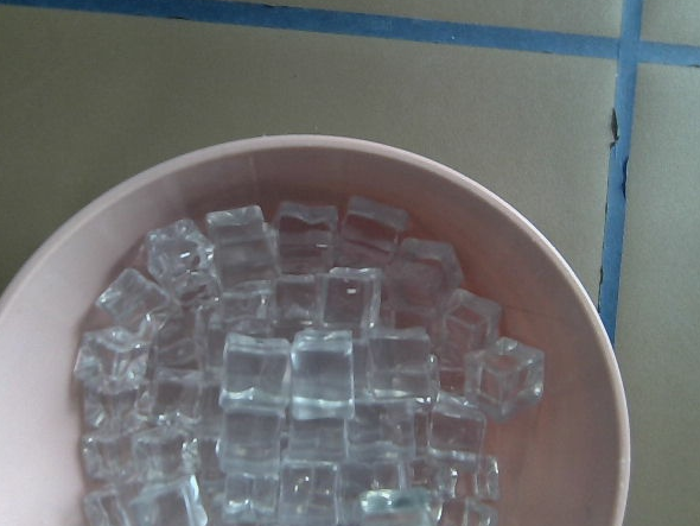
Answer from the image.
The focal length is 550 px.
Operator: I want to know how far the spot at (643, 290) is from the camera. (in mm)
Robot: Roughly 313mm
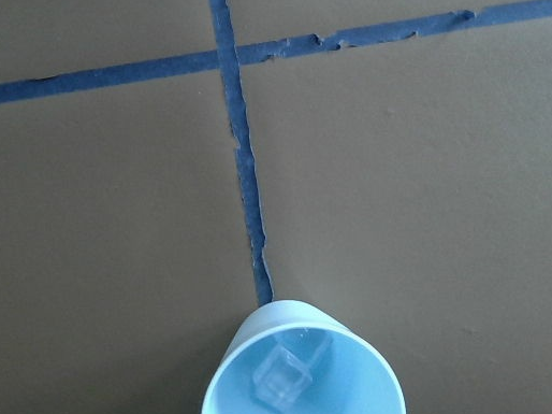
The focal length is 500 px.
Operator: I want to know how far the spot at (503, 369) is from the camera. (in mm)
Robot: Roughly 273mm
